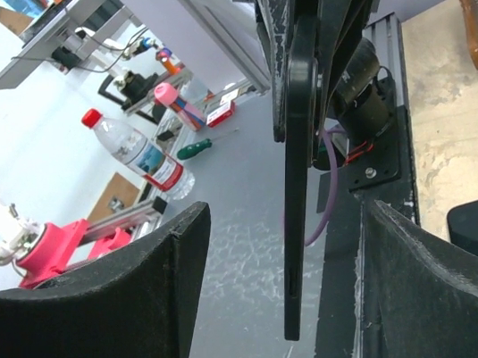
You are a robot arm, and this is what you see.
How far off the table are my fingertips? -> ~0.244 m.
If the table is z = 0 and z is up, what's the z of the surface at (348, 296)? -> ~0.000 m.
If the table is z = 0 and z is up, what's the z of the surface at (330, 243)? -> ~0.000 m.
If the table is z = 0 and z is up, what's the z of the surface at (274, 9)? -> ~0.292 m.
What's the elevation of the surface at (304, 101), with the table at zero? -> ~0.281 m.
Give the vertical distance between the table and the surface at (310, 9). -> ~0.282 m.
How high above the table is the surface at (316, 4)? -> ~0.282 m.
